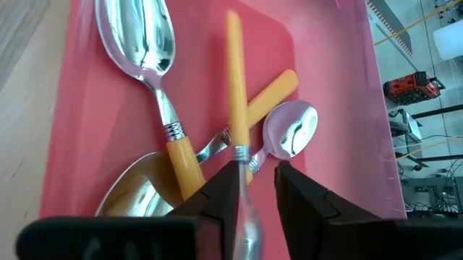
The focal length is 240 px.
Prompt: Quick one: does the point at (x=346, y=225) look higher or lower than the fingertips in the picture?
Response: lower

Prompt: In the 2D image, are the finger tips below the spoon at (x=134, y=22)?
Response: yes

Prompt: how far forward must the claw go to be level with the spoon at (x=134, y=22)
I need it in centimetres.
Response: 4.5

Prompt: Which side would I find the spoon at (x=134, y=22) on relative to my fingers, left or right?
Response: left

